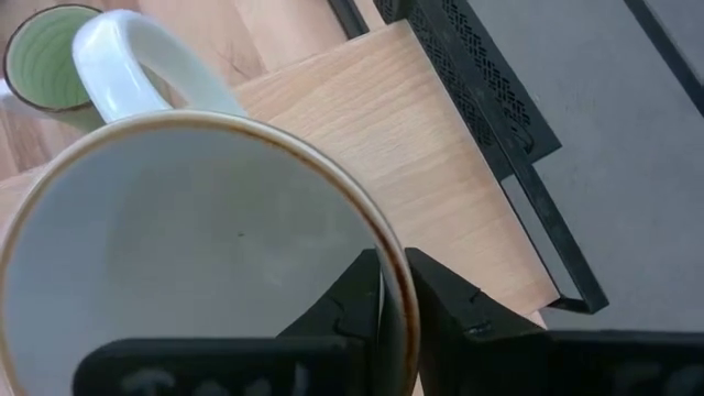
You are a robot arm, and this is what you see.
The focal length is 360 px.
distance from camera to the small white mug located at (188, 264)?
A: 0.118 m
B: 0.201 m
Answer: A: 0.118 m
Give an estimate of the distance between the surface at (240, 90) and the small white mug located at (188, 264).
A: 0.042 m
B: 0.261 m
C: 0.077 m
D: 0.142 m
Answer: D: 0.142 m
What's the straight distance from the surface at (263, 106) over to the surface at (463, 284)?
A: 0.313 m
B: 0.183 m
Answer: B: 0.183 m
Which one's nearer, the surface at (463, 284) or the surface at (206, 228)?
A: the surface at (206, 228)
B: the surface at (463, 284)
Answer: B: the surface at (463, 284)
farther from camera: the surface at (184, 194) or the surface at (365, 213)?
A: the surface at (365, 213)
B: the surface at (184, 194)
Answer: B: the surface at (184, 194)
